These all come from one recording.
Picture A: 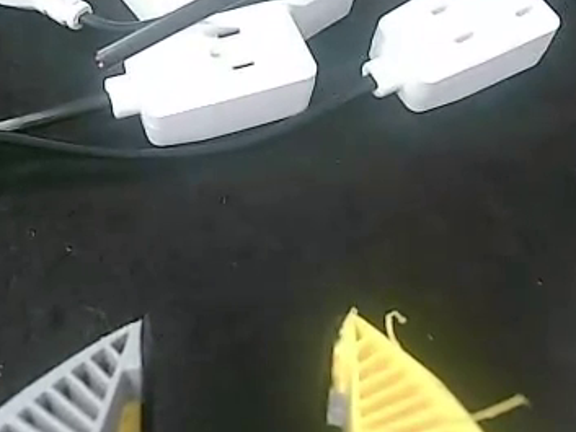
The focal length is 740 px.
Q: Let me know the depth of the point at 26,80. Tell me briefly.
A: The depth of the point at 26,80 is 8.3 inches.
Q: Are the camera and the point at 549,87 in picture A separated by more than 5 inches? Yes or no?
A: yes
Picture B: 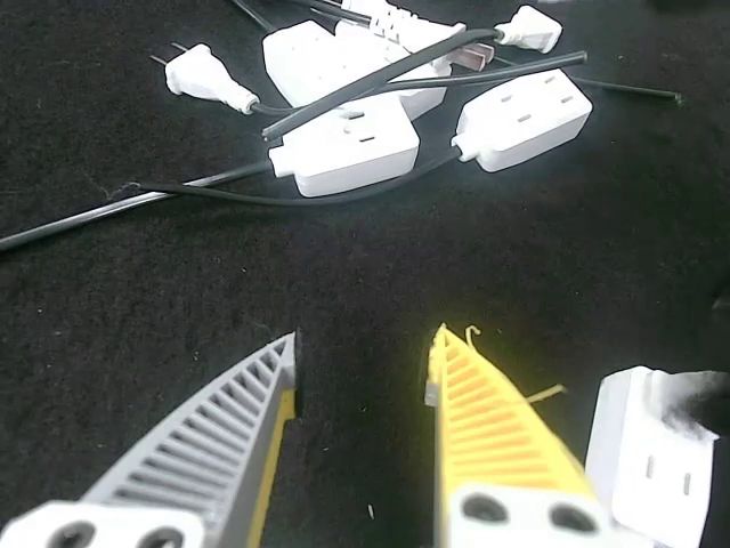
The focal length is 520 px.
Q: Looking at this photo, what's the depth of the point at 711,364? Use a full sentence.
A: The point at 711,364 has a depth from the camera of 7.3 inches.
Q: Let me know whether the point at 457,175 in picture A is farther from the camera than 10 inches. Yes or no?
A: no
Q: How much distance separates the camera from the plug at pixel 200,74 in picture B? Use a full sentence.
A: The camera sees the plug at pixel 200,74 in picture B at a depth of 8.6 inches.
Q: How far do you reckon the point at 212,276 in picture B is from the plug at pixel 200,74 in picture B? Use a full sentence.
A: The distance of the point at 212,276 in picture B from the plug at pixel 200,74 in picture B is about 3.5 inches.
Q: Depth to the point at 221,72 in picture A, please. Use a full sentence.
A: Measured from the camera, the point at 221,72 in picture A is 7.9 inches away.
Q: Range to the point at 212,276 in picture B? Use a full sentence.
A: Relative to the camera, the point at 212,276 in picture B sits at a depth of 7.4 inches.
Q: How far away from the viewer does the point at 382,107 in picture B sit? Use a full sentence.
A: The scene depth at the point at 382,107 in picture B is 8.0 inches.
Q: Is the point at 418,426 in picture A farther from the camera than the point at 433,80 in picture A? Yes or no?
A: no
